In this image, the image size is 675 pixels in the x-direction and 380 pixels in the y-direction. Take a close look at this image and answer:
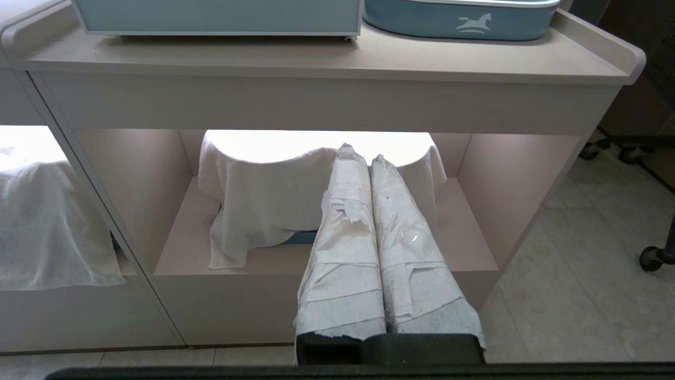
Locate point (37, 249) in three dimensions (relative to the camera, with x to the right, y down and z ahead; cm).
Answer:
(-66.3, 13.3, 74.3)

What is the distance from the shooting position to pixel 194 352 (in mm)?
1023

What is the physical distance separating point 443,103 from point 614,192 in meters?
1.627

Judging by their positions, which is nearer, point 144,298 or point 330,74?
point 330,74

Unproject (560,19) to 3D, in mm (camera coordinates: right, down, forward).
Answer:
(404, -310, 622)

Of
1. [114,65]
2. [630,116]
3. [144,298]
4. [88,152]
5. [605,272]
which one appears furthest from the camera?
[630,116]

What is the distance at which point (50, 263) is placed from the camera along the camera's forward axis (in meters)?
0.744

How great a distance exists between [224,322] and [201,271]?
22.8cm

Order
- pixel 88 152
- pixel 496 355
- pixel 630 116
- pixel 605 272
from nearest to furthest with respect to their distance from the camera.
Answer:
pixel 88 152 < pixel 496 355 < pixel 605 272 < pixel 630 116

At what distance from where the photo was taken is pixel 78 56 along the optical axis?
44.4 centimetres

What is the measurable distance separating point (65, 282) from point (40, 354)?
0.457 m

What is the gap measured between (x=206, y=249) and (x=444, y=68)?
66.8 cm

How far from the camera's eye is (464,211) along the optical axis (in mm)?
964

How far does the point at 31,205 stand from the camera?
28.18 inches

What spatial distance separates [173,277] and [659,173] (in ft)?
7.471

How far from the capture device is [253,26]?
488mm

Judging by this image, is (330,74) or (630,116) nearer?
(330,74)

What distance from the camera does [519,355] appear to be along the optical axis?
1.086m

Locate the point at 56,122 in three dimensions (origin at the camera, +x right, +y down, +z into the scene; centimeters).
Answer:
(-42.2, -10.0, 50.4)

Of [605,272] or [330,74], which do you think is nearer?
[330,74]

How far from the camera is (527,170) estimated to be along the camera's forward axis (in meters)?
0.716

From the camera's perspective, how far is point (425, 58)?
502 mm

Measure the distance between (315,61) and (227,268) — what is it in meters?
0.535
